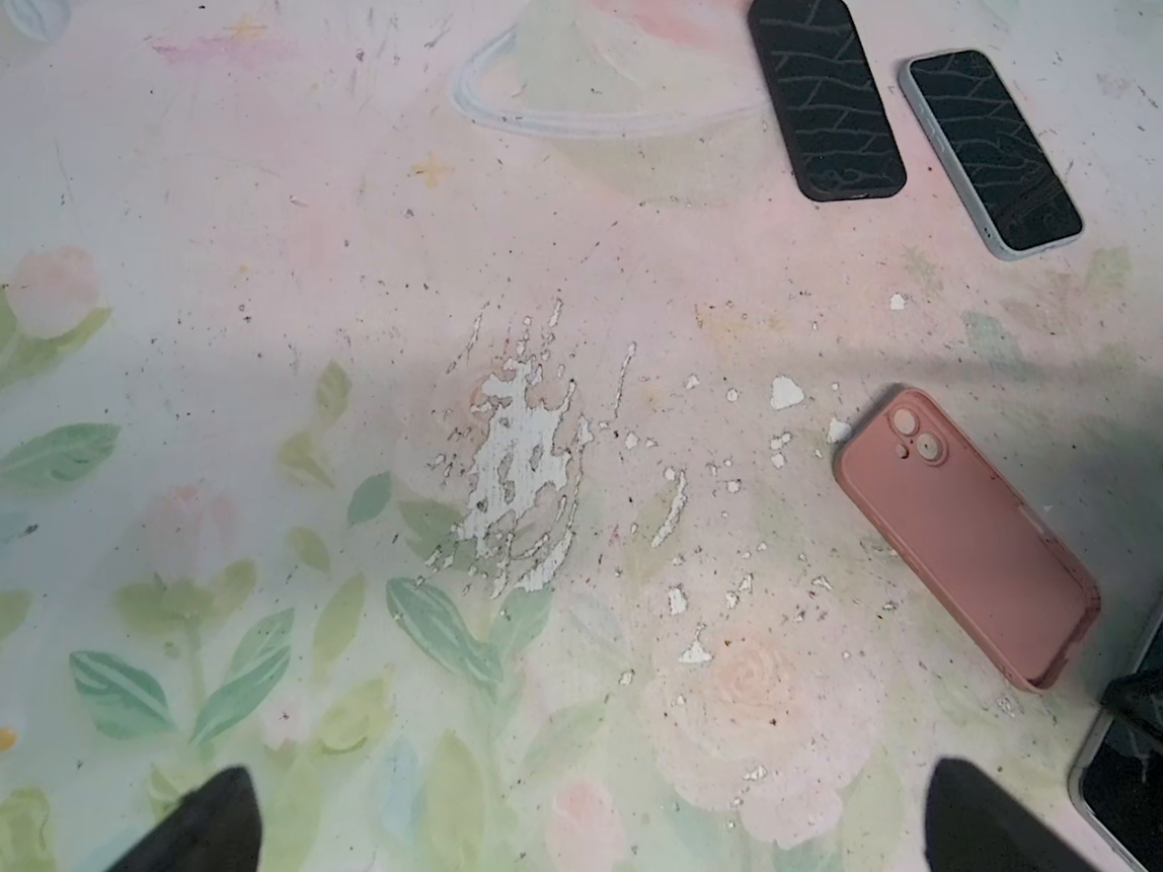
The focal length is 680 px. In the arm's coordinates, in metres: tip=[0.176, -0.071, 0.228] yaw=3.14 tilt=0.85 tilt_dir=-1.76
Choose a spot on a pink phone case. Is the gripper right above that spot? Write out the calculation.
Pink phone case: pixel (967, 537)
Where the gripper would land: (479, 715)
Gap right in the image: about 0.257 m
Gap up in the image: about 0.077 m
Image right, in the arm's axes = (cos(yaw), sin(yaw)) = (cos(3.14), sin(3.14)) = (-1.000, 0.002)
Image up, in the arm's axes = (-sin(yaw), cos(yaw)) = (-0.002, -1.000)
Move = gap right * image right + gap up * image up = 0.257 * (-1.000, 0.002) + 0.077 * (-0.002, -1.000) = (-0.257, -0.076) m
New position = tip + move = (0.176, -0.071) + (-0.257, -0.076) = (-0.081, -0.147) m
Length of the move = sqrt((-0.257)^2 + (-0.076)^2) = 0.268 m
Lined up (within 0.02 m)? 0.268 >= 0.02, so no
